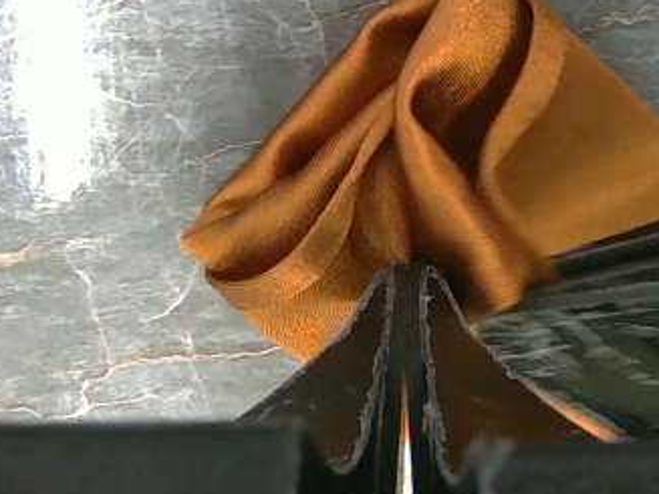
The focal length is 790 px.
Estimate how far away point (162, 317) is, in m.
0.176
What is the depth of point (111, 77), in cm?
15.5
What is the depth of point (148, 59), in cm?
15.5
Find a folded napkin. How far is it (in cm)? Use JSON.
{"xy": [456, 134], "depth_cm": 15.3}
